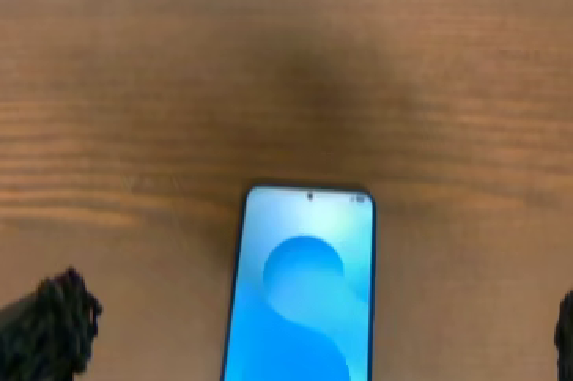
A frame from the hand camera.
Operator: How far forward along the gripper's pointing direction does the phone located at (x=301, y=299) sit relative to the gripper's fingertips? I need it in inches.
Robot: roughly 5.1 in
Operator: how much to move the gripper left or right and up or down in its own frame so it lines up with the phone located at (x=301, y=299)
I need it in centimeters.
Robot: left: 1.2 cm; down: 12.3 cm
